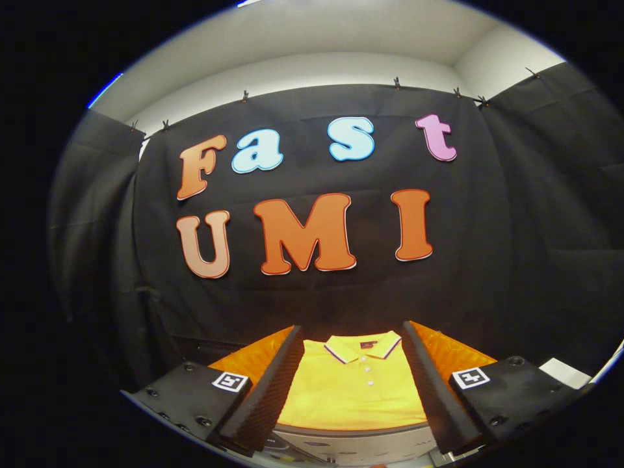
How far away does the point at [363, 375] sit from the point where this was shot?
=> 31.5cm.
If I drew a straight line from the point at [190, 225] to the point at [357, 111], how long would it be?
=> 102.9cm.
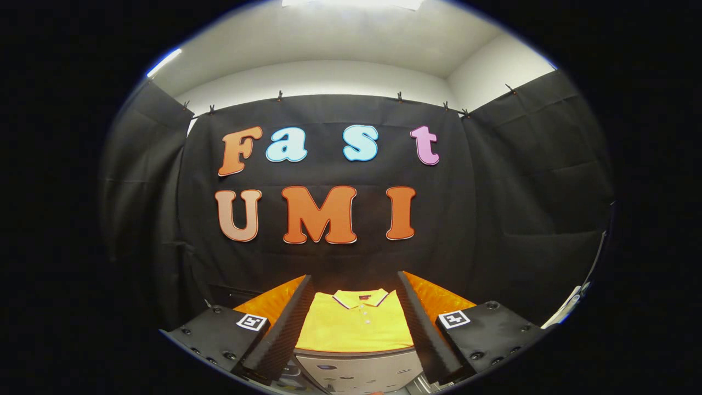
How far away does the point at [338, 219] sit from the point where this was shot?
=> 91.1cm.
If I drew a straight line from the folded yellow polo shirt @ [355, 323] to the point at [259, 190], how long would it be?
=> 85.7cm.
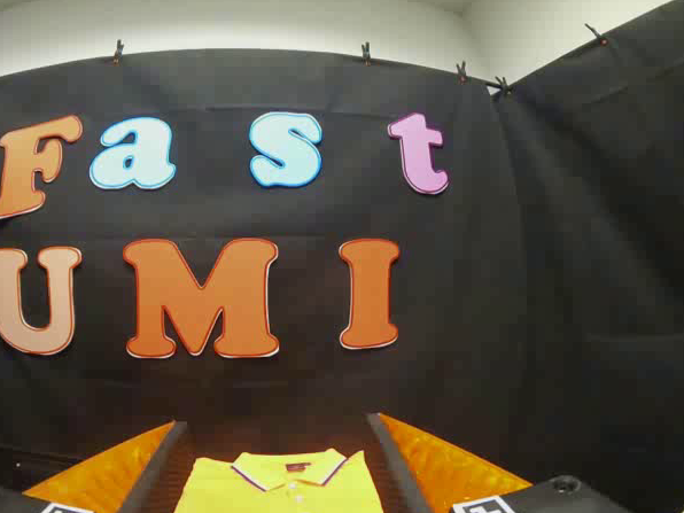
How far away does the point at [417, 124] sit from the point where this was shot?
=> 120.4cm.
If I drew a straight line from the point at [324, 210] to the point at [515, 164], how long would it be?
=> 89.8cm.
